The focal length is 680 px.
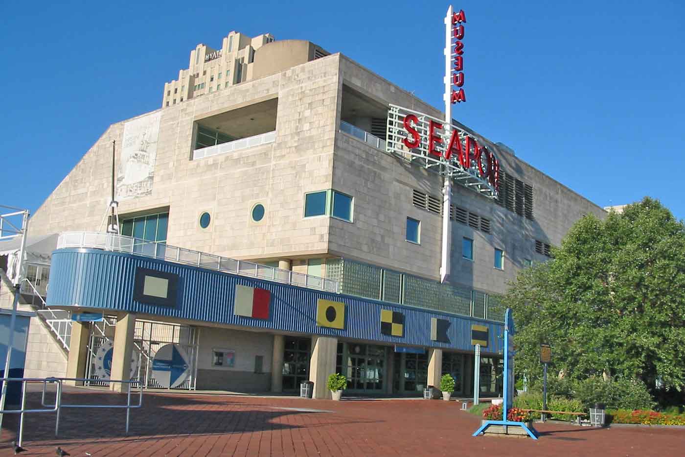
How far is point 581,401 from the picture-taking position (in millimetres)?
26266

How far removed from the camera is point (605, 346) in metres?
28.9

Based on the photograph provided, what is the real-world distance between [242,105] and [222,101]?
1837 mm

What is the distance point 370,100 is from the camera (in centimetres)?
4050

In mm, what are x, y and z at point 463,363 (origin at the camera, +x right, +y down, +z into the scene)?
(8471, 9450, 48094)

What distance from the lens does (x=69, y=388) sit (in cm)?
2736

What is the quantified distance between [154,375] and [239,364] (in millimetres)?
4824

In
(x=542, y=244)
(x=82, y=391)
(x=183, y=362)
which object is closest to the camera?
(x=82, y=391)

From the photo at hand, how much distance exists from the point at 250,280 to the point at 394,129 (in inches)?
566

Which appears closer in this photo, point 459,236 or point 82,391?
point 82,391

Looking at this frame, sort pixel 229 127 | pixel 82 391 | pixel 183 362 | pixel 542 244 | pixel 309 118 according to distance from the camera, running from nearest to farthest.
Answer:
1. pixel 82 391
2. pixel 183 362
3. pixel 309 118
4. pixel 229 127
5. pixel 542 244

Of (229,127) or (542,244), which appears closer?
(229,127)

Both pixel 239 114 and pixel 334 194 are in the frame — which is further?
pixel 239 114

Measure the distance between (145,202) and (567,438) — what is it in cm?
3354

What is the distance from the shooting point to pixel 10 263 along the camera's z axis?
57.7ft

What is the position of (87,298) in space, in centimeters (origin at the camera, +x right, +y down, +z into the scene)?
(-979, 269, 2633)

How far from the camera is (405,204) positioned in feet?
134

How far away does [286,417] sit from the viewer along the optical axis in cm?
2092

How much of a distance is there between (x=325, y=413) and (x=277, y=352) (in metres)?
12.7

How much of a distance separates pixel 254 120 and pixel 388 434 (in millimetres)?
31022

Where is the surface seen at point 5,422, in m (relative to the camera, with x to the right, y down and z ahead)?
(-7.51, 4.32, 15.24)

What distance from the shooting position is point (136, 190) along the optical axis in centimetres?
4644

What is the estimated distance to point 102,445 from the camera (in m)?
12.5
